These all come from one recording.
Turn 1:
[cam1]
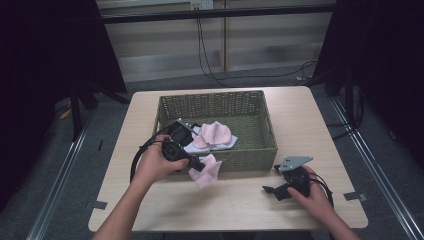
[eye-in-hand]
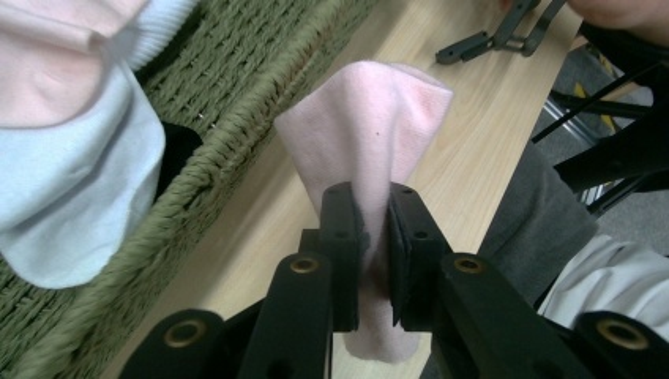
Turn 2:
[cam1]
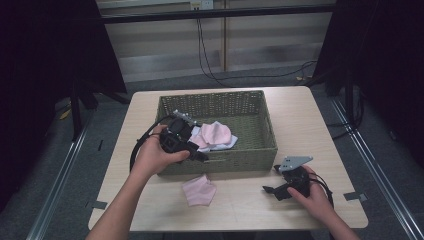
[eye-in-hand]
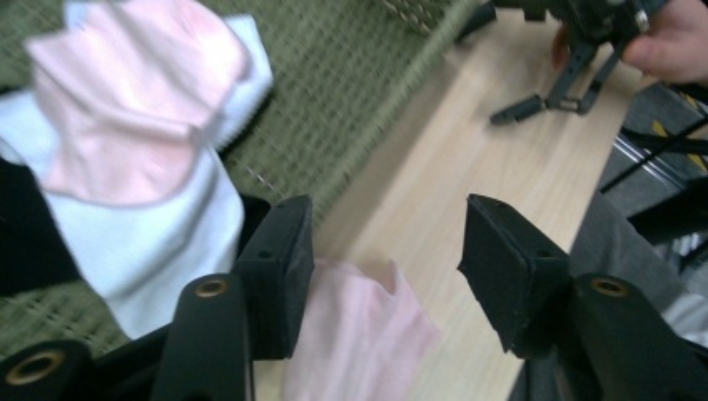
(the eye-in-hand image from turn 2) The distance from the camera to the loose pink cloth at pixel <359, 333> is 0.234 metres.
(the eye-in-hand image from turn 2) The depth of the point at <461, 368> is 0.246 metres.
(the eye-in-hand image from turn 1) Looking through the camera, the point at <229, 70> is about 0.217 metres away.
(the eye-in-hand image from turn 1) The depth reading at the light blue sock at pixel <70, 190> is 0.151 metres.
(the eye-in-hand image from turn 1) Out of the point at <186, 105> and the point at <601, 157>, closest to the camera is the point at <186, 105>.
